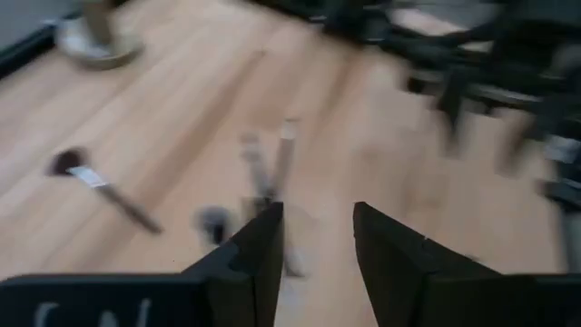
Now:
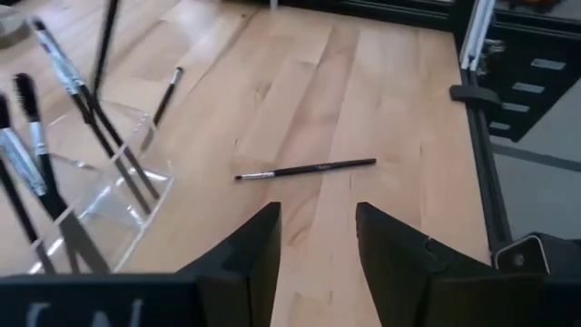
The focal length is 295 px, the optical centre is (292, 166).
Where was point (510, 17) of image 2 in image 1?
out of view
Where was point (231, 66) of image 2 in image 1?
[337, 121]
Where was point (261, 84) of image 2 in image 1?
[369, 148]
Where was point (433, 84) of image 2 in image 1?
[526, 170]
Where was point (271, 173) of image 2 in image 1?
hidden
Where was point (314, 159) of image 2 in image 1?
hidden
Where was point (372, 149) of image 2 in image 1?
[475, 241]
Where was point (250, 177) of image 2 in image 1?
hidden
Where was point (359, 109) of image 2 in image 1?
[461, 192]
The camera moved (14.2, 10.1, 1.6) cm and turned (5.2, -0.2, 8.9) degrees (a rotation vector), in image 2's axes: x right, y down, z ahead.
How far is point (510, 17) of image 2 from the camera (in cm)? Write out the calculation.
Match in image 1: out of view, so can't triangulate
Depth ≈ 48.1 cm
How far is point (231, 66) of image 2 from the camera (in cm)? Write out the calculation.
Match in image 1: (337, 121)
Lens distortion: small
Without the rotation = (337, 121) rotated by (-5.2, 0.2, -8.9) degrees = (332, 142)
Parallax in x = 332 - 231 = 101 px
Pixels from centre = 332 - 292 = 40 px
Depth = (focal length × move right - pixels from centre × move ahead) / parallax = (295 × 14.2 - 40 × 1.6) / 101 = (4189 - 64) / 101 = 4125 / 101 = 40.8 cm
